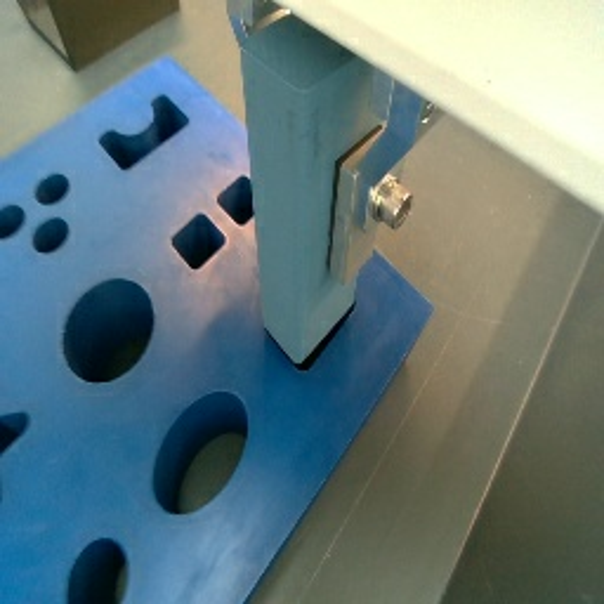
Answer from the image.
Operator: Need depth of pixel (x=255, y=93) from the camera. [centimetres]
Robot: About 11.2 cm.
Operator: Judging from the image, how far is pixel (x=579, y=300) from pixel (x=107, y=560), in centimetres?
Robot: About 30.4 cm.
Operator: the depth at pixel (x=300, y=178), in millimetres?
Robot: About 115 mm.
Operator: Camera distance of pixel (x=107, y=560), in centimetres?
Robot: About 15.4 cm.
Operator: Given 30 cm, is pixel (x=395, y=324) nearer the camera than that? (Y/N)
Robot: Y.
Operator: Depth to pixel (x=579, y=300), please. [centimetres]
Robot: About 25.3 cm.
